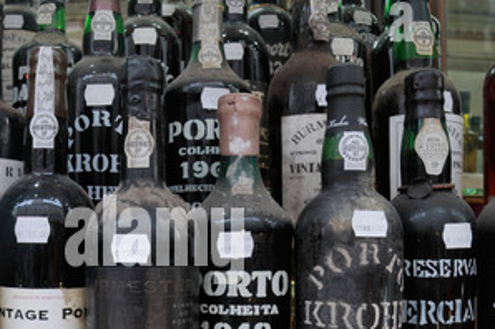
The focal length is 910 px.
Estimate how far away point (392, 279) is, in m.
0.651
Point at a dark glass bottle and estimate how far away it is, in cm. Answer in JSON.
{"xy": [137, 313], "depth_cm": 62.8}
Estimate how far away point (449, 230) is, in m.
0.669
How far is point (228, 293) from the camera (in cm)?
66.4
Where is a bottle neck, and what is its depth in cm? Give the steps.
Pixel: (47, 112)
Edges: (47, 47), (47, 173)
Size in the image = 173 - 47 = 126 px
True size ≈ 9.4 cm
Distance from the camera = focal length × true size / size in the image = 910 × 9.4 / 126 = 67.9 cm
